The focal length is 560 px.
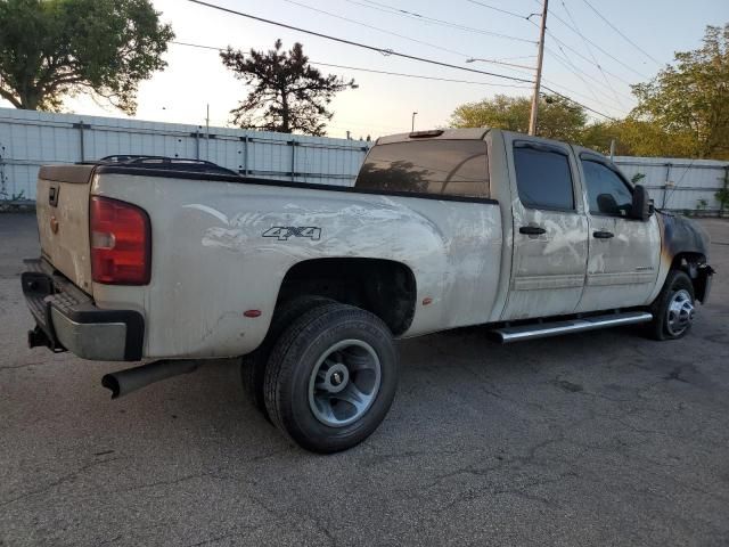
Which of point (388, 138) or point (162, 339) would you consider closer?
point (162, 339)

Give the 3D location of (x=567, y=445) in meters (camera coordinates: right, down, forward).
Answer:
(1.24, 1.05, 3.41)

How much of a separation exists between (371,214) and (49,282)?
1946mm

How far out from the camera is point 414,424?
361cm

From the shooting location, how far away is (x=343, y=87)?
3428 cm

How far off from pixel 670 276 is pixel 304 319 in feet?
14.3

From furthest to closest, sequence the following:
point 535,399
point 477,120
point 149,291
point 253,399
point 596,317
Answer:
point 477,120
point 596,317
point 535,399
point 253,399
point 149,291

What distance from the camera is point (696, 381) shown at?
15.5 ft

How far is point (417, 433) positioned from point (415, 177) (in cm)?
215

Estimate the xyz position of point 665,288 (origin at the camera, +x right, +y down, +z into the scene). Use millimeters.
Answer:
(3066, 156, 5691)

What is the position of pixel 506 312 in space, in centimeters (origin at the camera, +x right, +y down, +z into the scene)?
(105, 29, 416)

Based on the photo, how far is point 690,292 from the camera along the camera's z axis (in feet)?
19.7

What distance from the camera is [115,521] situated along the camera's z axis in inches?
96.2

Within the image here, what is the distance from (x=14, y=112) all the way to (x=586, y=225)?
49.5 ft

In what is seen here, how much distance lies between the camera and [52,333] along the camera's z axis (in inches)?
109

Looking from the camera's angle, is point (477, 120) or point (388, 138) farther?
point (477, 120)

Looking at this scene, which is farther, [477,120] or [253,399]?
[477,120]

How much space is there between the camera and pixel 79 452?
301 centimetres

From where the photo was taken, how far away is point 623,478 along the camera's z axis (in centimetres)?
304

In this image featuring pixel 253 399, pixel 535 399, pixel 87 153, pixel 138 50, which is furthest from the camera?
pixel 138 50

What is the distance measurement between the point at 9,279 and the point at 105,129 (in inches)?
365

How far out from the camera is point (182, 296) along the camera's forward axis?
261 cm

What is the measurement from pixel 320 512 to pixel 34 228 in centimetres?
1228
